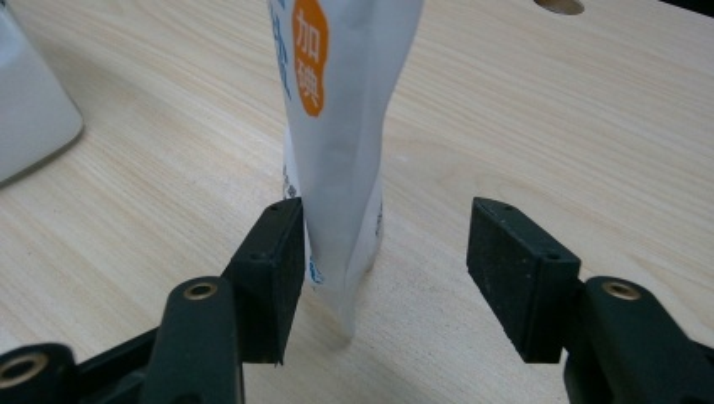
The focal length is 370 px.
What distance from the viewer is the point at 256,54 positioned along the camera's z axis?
24.9 cm

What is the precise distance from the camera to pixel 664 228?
19.0cm

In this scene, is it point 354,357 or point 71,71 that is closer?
point 354,357

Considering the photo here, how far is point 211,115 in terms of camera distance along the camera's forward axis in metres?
0.21

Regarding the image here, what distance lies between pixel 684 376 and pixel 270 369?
0.12m

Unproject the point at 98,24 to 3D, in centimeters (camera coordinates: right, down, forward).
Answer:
(-18.1, -12.4, 25.5)

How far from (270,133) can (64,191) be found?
0.10 m

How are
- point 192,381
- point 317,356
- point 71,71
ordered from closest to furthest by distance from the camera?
point 192,381, point 317,356, point 71,71

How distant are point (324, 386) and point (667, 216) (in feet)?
0.65

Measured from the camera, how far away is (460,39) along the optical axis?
11.17 inches

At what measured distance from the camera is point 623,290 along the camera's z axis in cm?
6.7

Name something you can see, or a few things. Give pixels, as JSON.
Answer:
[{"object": "upright pouch", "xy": [342, 127]}]

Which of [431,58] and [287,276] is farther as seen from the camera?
[431,58]

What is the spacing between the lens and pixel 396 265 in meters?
0.16

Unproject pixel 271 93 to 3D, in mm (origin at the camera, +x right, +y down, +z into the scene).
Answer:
(-52, -67, 226)

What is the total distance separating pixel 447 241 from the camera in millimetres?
173

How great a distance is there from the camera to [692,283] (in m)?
0.17
